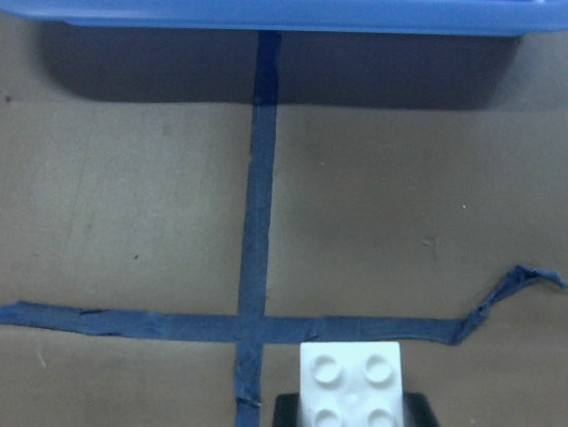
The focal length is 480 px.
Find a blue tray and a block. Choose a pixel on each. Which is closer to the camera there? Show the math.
Blue tray: pixel (455, 16), depth ≈ 18.2 cm
Block: pixel (351, 393), depth ≈ 15.0 cm
Depths: 15.0 < 18.2
Answer: block
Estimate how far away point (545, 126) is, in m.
0.207
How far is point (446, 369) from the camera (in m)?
0.176
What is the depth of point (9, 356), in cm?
17.4
